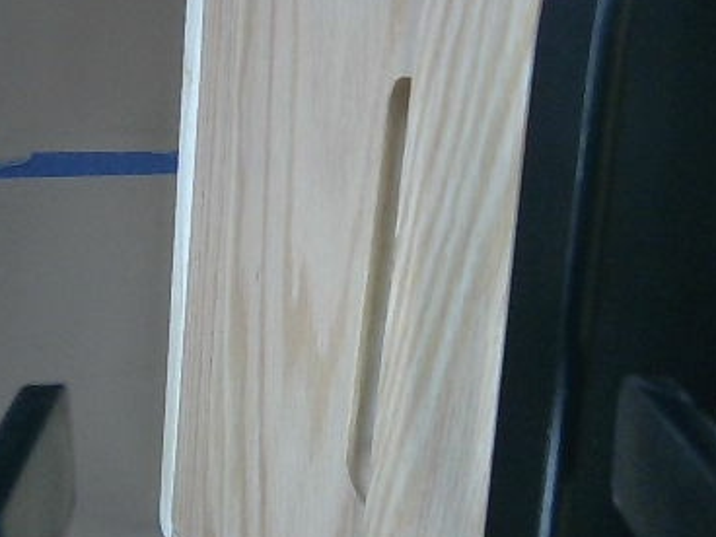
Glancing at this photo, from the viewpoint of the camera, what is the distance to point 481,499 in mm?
218

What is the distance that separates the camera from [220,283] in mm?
349

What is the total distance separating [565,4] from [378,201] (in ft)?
0.358

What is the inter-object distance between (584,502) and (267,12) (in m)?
0.202

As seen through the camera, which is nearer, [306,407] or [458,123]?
[458,123]

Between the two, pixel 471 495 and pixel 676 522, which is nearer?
pixel 676 522

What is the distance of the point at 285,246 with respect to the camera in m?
0.300

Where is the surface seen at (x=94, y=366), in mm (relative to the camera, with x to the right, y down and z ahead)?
(-112, 42, 383)

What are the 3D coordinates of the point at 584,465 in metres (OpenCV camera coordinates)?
(0.036, 0.032, 0.155)

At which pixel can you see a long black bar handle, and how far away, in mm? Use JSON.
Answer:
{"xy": [545, 288], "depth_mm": 153}

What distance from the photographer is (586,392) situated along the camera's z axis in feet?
0.501

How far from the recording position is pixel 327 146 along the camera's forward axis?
10.60 inches

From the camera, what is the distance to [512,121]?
0.200 metres

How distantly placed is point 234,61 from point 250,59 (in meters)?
0.013

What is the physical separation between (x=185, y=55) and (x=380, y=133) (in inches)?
5.77

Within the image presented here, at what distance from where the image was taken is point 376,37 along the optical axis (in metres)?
0.242

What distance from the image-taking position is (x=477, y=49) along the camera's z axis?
208mm
